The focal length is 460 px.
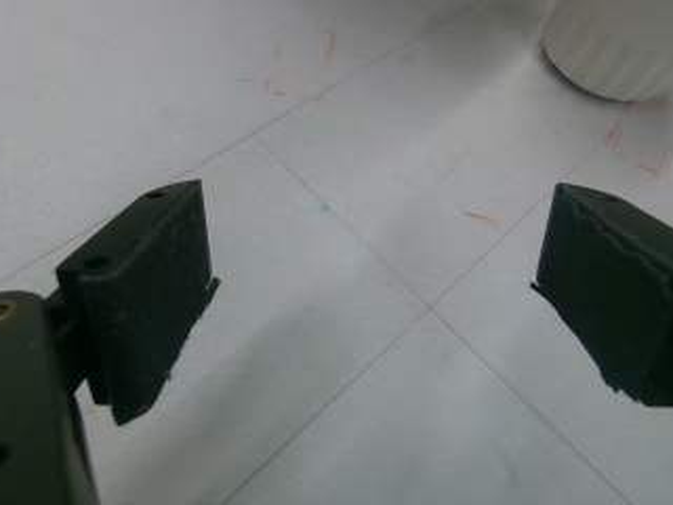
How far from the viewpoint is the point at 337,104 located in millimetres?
185

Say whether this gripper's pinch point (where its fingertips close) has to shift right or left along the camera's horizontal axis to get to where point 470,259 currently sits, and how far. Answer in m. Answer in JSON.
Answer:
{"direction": "right", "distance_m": 0.039}

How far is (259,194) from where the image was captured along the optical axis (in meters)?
0.16

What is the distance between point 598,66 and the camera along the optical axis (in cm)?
18.4

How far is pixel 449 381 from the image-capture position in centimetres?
13.7

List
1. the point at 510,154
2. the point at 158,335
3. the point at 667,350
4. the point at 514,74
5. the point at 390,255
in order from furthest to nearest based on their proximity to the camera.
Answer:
the point at 514,74, the point at 510,154, the point at 390,255, the point at 158,335, the point at 667,350

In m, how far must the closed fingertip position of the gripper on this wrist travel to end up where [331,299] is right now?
0.04

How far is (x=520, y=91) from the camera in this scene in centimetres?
19.9

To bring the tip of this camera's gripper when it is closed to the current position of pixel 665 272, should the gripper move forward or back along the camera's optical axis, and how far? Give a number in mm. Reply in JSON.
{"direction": "back", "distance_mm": 49}

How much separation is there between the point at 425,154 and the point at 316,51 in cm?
6.9

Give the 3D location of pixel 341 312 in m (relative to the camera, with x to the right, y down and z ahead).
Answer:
(0.002, 0.019, 0.144)

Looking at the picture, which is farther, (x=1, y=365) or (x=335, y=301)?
(x=335, y=301)

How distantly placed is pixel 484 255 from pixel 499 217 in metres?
0.02

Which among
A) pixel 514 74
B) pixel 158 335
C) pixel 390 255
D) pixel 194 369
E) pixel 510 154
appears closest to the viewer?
pixel 158 335

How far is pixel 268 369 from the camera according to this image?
0.13 metres

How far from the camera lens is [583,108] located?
7.76 inches

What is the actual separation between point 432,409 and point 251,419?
0.05 m

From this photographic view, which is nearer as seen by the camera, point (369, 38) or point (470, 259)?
point (470, 259)

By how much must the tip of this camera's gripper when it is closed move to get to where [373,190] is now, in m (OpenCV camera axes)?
(0.007, -0.018, 0.059)

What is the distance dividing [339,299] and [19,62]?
15.7 cm

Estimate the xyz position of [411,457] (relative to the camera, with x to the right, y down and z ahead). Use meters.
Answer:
(0.021, 0.057, 0.126)

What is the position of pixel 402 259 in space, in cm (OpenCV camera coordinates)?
(2.3, 0.2, 15.5)

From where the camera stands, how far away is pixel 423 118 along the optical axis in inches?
7.31

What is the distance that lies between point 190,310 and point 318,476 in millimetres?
59

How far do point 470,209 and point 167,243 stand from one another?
4.54 inches

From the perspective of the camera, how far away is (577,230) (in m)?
0.07

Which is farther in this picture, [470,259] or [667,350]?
[470,259]
